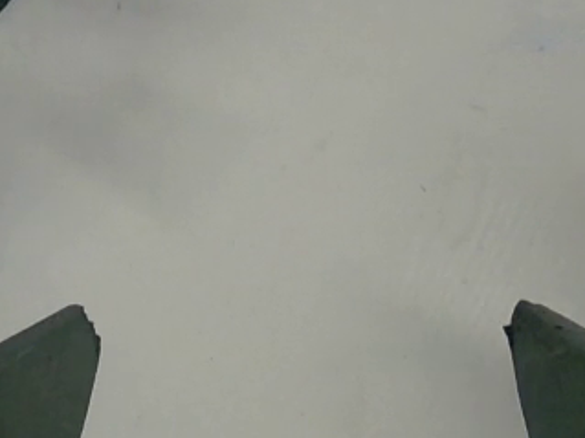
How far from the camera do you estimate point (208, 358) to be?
384mm

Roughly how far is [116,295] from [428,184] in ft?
0.708

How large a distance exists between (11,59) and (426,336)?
1.454ft

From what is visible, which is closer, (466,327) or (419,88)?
(466,327)

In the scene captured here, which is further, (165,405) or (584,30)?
(165,405)

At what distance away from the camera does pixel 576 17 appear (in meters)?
0.300

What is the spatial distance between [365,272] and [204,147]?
0.460 ft

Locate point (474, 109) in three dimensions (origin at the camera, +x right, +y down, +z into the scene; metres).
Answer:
(0.081, -0.049, 0.320)

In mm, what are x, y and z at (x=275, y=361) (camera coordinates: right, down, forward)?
(-8, 71, 356)

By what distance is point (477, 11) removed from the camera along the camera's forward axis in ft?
1.083

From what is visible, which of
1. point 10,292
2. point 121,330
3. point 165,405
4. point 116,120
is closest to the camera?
point 165,405

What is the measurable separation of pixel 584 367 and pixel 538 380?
2.3 cm

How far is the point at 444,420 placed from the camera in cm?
29.5

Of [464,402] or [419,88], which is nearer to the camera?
[464,402]

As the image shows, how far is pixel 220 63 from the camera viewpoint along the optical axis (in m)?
0.432

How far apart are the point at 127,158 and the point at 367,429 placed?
0.805ft

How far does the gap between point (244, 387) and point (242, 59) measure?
188 mm

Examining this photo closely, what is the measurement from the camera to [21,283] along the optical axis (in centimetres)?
51.0

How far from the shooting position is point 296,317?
0.354 meters

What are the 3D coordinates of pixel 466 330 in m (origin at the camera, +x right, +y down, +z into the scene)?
(0.073, 0.047, 0.298)

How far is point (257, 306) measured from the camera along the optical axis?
371 mm

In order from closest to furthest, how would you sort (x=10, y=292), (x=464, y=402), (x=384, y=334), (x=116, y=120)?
(x=464, y=402) < (x=384, y=334) < (x=116, y=120) < (x=10, y=292)

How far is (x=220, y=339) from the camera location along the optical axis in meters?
0.381
